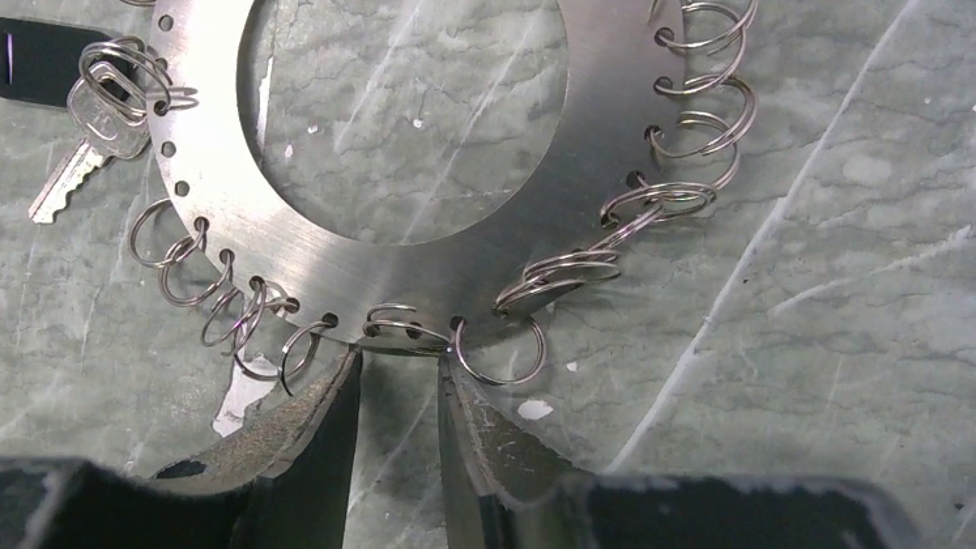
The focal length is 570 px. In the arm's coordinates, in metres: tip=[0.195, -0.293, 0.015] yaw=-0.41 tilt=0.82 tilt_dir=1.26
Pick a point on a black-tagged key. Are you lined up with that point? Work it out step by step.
Black-tagged key: at (24, 51)
Going straight down, the gripper lands at: (400, 362)
Gap right in the image: about -0.111 m
Gap up in the image: about 0.087 m
Image right, in the arm's axes = (cos(yaw), sin(yaw)) = (cos(-0.41), sin(-0.41)) = (0.917, -0.399)
Image up, in the arm's axes = (-sin(yaw), cos(yaw)) = (0.399, 0.917)
Move = gap right * image right + gap up * image up = -0.111 * (0.917, -0.399) + 0.087 * (0.399, 0.917) = (-0.067, 0.124) m
Target = tip + move = (0.195, -0.293) + (-0.067, 0.124) = (0.128, -0.169) m
Length of the move = sqrt((-0.067)^2 + 0.124^2) = 0.141 m
Lined up (within 0.02 m)? 0.141 >= 0.02, so no
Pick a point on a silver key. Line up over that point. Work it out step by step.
Silver key: at (115, 133)
Going straight down, the gripper lands at: (400, 362)
Gap right in the image: about -0.084 m
Gap up in the image: about 0.064 m
Image right, in the arm's axes = (cos(yaw), sin(yaw)) = (cos(-0.41), sin(-0.41)) = (0.917, -0.399)
Image up, in the arm's axes = (-sin(yaw), cos(yaw)) = (0.399, 0.917)
Move = gap right * image right + gap up * image up = -0.084 * (0.917, -0.399) + 0.064 * (0.399, 0.917) = (-0.051, 0.092) m
Target = tip + move = (0.195, -0.293) + (-0.051, 0.092) = (0.144, -0.201) m
Length of the move = sqrt((-0.051)^2 + 0.092^2) = 0.105 m
Already lined up (within 0.02 m)? 0.105 >= 0.02, so no
